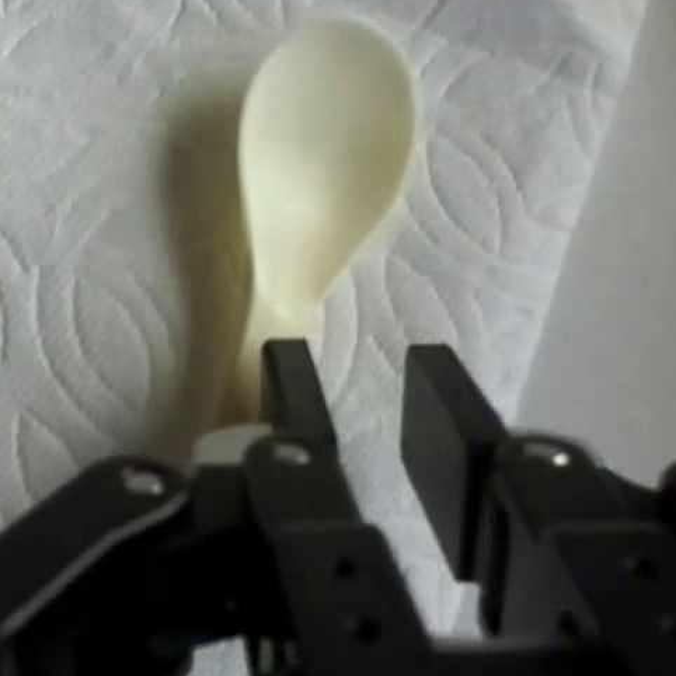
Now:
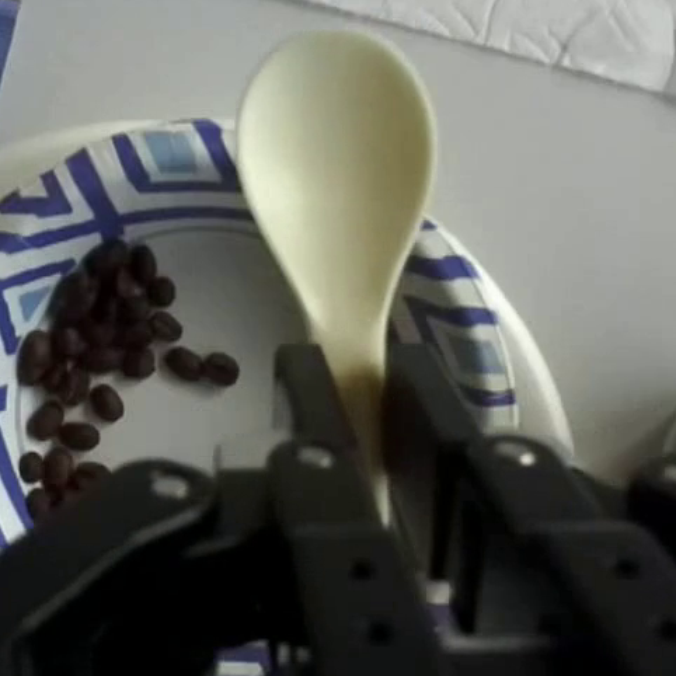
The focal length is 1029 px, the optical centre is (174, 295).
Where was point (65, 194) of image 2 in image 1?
out of view
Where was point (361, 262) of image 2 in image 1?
moved
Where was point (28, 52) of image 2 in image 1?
out of view
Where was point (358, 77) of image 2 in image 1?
moved
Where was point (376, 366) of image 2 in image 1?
moved
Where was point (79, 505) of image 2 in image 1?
on the gripper
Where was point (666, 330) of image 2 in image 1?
out of view
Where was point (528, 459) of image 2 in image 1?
on the gripper
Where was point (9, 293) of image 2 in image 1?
out of view
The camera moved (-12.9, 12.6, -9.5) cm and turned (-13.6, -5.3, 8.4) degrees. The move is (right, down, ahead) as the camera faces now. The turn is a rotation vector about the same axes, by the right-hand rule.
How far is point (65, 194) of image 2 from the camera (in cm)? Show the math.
In image 1: out of view, so can't triangulate
Estimated depth: about 23.8 cm
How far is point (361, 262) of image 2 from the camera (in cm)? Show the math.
In image 1: it moved, so can't triangulate
Estimated depth: about 17.7 cm
